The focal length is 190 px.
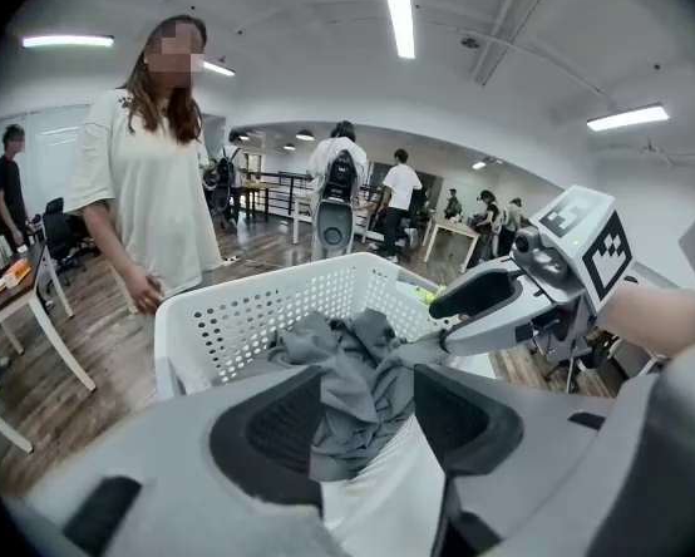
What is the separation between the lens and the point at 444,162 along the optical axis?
350.4 centimetres

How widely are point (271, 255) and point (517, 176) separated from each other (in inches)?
197.52

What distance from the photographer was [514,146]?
7.268 ft

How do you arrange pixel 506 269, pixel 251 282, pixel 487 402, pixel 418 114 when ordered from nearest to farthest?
pixel 487 402 → pixel 506 269 → pixel 251 282 → pixel 418 114

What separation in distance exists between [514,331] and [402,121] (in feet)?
13.212

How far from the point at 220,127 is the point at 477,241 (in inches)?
241.16

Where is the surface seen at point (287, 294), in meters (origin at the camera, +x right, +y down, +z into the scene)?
(-0.091, 0.024, 0.286)

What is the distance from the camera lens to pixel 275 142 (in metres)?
4.068

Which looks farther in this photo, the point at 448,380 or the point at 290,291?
the point at 290,291

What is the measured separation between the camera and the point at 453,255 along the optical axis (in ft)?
12.211

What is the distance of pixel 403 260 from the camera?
9.947 feet

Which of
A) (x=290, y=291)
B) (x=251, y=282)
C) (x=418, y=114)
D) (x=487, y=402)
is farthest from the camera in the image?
(x=418, y=114)

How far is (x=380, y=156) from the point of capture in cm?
378.1

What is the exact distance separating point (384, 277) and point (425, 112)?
388.7 cm

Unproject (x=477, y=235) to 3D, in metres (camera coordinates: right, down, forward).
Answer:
(2.207, -0.746, 2.753)

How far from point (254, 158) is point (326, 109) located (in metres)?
2.261

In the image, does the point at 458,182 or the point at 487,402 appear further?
the point at 458,182

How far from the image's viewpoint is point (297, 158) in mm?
4228

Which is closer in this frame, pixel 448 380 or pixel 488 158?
pixel 448 380

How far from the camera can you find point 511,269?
158 mm

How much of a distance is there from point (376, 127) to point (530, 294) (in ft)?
13.397

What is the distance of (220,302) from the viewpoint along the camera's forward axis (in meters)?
0.217

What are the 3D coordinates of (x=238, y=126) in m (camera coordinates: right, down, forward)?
(-2.773, -3.734, 3.629)
